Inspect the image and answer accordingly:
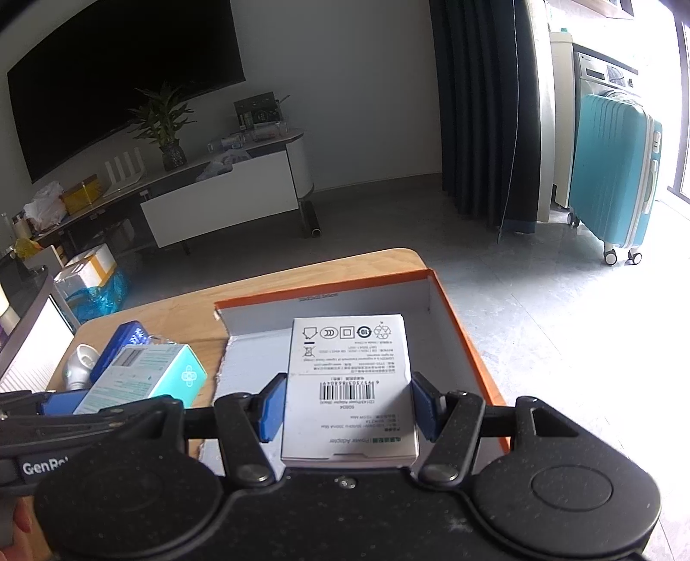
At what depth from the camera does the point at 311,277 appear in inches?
16.32

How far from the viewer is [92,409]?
0.144 metres

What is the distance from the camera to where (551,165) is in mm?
1001

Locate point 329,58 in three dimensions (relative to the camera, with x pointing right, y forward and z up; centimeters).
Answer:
(-8.5, 112.2, 109.5)

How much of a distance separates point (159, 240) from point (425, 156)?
1305mm

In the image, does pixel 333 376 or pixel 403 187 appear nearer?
pixel 333 376

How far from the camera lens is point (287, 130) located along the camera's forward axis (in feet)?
3.805

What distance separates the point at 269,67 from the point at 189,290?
3.389ft

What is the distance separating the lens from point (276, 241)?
4.461 feet

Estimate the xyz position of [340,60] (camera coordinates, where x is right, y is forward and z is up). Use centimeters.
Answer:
(-3.7, 113.4, 108.7)

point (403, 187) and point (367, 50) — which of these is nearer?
point (367, 50)

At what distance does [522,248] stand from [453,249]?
279mm

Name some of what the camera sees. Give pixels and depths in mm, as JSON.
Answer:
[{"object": "white adapter box", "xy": [349, 388], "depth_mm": 123}]

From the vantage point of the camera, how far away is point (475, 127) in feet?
3.354

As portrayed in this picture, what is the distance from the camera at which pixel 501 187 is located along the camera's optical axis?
1062mm

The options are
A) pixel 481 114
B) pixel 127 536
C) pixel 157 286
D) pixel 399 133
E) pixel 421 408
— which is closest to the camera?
pixel 127 536

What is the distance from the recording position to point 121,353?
18.3 centimetres

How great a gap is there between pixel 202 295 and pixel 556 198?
1636 millimetres
